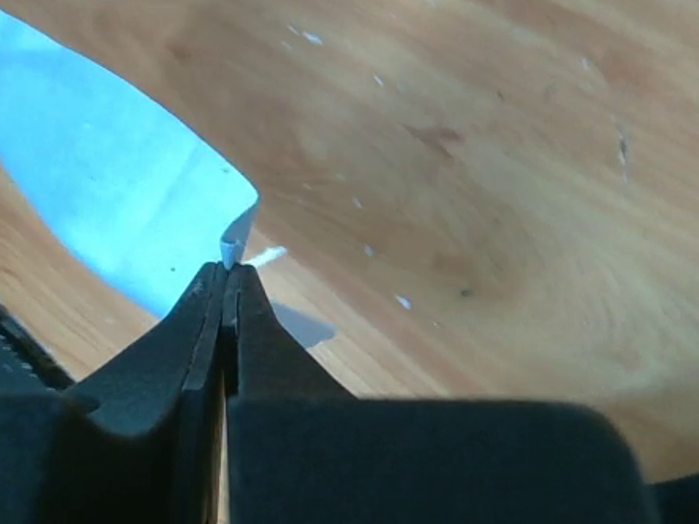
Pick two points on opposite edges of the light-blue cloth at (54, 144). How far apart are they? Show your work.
Actual size ≈ 3.6 cm
Edge pixels: (20, 186), (114, 75)
Size in the image = sqrt((114 - 20)^2 + (186 - 75)^2) = 145 px
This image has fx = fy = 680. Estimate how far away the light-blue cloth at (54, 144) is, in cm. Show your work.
Depth = focal length * actual size / size in the image = 680 * 3.6 / 145 = 16.9 cm
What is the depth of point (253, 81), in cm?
32.5
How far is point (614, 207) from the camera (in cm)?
25.7
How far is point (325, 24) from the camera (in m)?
0.312
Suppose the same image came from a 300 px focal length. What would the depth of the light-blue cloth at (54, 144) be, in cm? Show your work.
Depth = focal length * actual size / size in the image = 300 * 3.6 / 145 = 7.4 cm
